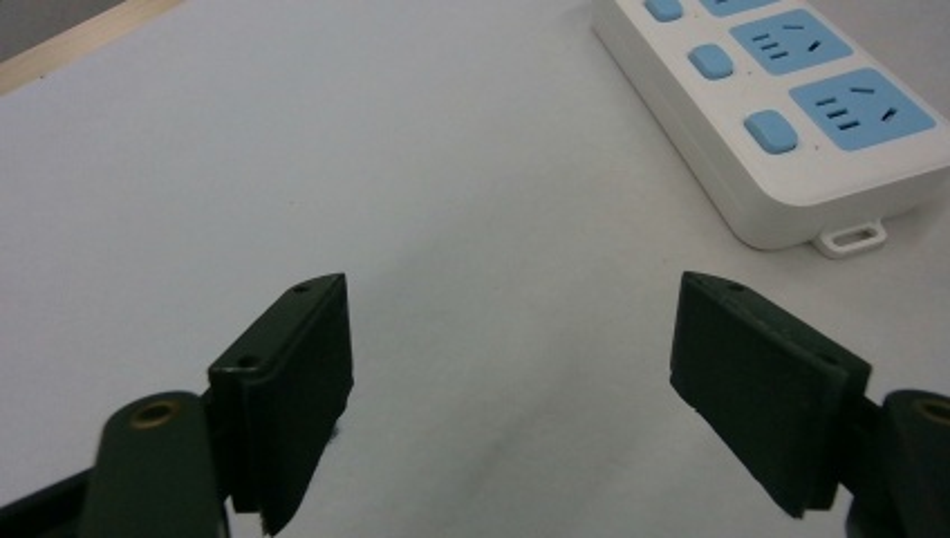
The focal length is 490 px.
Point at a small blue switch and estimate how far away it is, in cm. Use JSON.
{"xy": [767, 124], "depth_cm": 17.4}
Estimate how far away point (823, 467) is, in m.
0.068
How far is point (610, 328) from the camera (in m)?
0.173
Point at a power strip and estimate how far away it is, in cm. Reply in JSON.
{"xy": [812, 144], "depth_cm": 16.9}
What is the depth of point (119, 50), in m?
0.312
